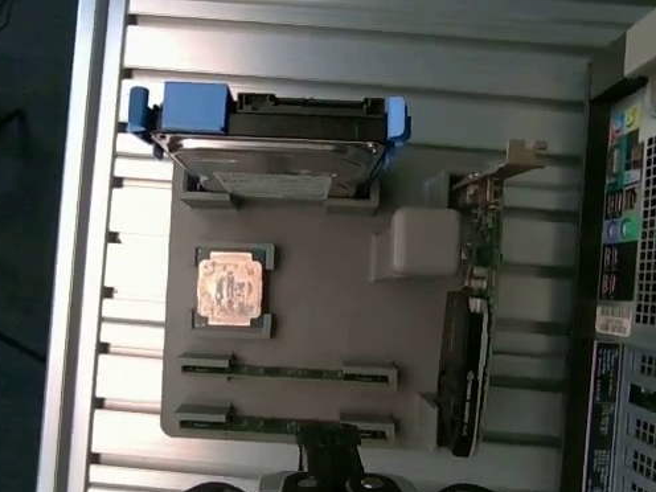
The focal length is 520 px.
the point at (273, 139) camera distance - 22.0 cm.
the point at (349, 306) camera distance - 36.2 cm.
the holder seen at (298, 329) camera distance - 35.9 cm.
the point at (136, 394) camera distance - 36.0 cm.
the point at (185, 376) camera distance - 35.3 cm.
